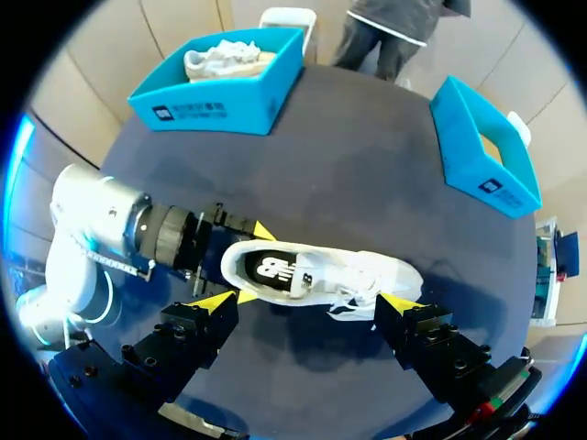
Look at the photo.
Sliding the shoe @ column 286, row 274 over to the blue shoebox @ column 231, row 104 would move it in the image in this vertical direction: up.
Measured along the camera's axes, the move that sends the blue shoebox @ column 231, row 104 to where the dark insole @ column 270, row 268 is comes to 0.08 m right, 0.28 m down and 0.01 m back.
